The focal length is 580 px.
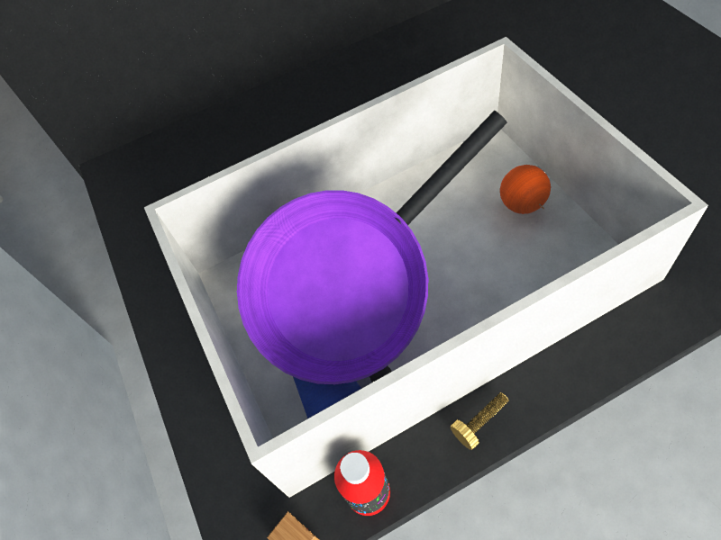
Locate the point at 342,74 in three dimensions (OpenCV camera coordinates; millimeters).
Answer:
(-37, -392, 1160)

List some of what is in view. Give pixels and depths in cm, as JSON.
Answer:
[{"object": "bolt", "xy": [478, 422], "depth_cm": 73.1}, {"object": "bottle", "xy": [362, 482], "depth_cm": 62.7}, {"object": "pan", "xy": [342, 277], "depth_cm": 75.2}]

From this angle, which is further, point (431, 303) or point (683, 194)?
point (431, 303)

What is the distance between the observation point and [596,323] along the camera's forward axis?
808mm

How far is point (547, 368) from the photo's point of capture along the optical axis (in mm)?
783

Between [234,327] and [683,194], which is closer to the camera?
[683,194]

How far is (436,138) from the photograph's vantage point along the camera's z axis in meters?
0.977

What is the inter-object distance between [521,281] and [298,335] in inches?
13.41

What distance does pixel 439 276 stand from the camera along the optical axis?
2.878 ft

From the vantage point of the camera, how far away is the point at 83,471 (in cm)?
105.5

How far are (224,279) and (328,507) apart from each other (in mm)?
388

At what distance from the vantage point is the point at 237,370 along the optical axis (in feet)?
2.545

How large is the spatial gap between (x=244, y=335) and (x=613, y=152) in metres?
0.579

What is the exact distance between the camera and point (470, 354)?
2.197ft

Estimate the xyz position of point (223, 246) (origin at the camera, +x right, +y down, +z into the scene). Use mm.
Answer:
(-216, -38, 919)

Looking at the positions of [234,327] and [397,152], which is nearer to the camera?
[234,327]

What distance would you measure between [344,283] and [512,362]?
247 millimetres

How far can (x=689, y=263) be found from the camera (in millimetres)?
840
